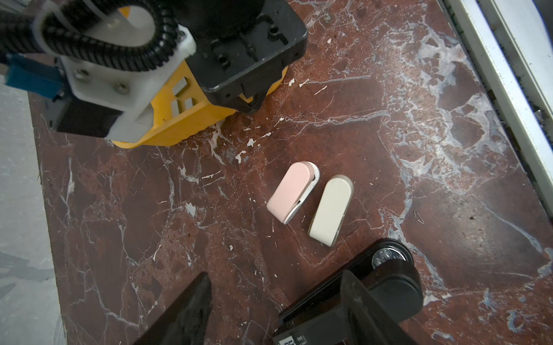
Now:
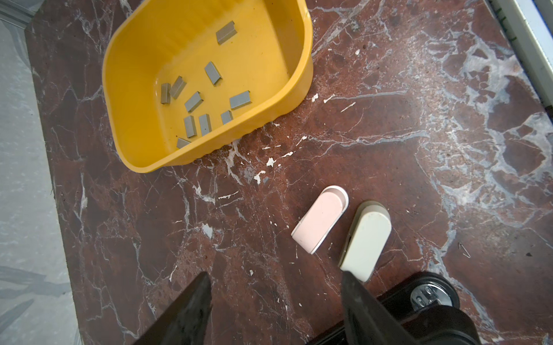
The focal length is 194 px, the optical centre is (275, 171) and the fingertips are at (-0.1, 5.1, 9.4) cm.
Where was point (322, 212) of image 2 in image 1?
[291, 182]
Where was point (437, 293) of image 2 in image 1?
[394, 255]
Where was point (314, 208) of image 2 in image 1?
[284, 179]
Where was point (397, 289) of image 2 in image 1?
[361, 255]
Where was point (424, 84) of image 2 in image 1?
[385, 69]
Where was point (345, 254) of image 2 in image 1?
[313, 221]
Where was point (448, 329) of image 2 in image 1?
[395, 274]
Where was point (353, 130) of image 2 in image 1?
[325, 111]
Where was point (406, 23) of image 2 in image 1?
[371, 15]
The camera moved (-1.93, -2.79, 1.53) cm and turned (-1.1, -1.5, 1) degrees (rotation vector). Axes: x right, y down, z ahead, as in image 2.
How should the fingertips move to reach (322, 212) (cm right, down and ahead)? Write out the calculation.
Same point in image 1: (291, 182)
Lens distortion: small
With the camera's turn undone = (291, 182) rotated by (1.1, 1.5, -1) degrees = (296, 178)
Shift in y = 178 - 212 = -34 px
Pixels from centre = 178 - 171 = 7 px
Depth = (focal length * move down - pixels from centre * move ahead) / shift = (194 * (-2.79) - 7 * 1.53) / (-34) = (-541.26 - 10.71) / (-34) = -551.97 / (-34) = 16.2 cm
Right of the camera ~ 3.9 cm
Down from the camera ~ 3.2 cm
Offset = (right, down, depth) - fingertips = (3.9, 3.2, 16.2) - (-0.1, 5.1, 9.4) = (4.0, -1.9, 6.8) cm
Between the fingers? no
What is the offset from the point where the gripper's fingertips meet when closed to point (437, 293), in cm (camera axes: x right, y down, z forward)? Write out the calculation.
Same point in image 1: (394, 255)
Lens distortion: small
With the camera's turn undone = (394, 255) rotated by (1.1, 1.5, -1) degrees = (402, 250)
Shift in y = 250 - 293 = -43 px
Pixels from centre = 250 - 171 = 79 px
Depth = (focal length * move down - pixels from centre * move ahead) / shift = (194 * (-2.79) - 79 * 1.53) / (-43) = (-541.26 - 120.87) / (-43) = -662.13 / (-43) = 15.4 cm
Right of the camera ~ 12.9 cm
Down from the camera ~ 9.1 cm
Offset = (right, down, depth) - fingertips = (12.9, 9.1, 15.4) - (-0.1, 5.1, 9.4) = (13.0, 4.0, 6.0) cm
Between the fingers? no
